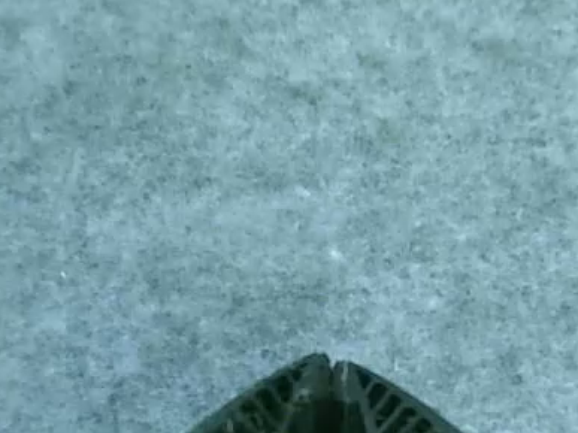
400 millimetres — is the spot at (82, 236) closer than that to the camera? Yes or no?

yes

If you measured straight from the spot at (5, 99) to the spot at (82, 236) with a ruler, what would you get? No need to be exact. Say it as you would aloud.

thirty-eight millimetres

Does the spot at (5, 99) sit beyond the 410 millimetres mark from the camera? Yes or no?

no

Report the depth value at the spot at (156, 290). No need to be exact. Say it as you would aloud.

one hundred fifty-two millimetres

what is distance of the spot at (53, 187) to the camera
No need to be exact. Say it as you would aloud.

one hundred sixty-one millimetres

Along the viewing direction, how far away is the spot at (393, 115)? No need to be exact. Say it as you would aloud.

one hundred fifty-two millimetres

In this picture, how far from the camera is the spot at (48, 405)? No need to be exact. Say it as you would aloud.

one hundred fifty millimetres

I'd like the distance from the camera to the spot at (36, 164). No need to be exact. Say it as you would aloud.

one hundred sixty-three millimetres

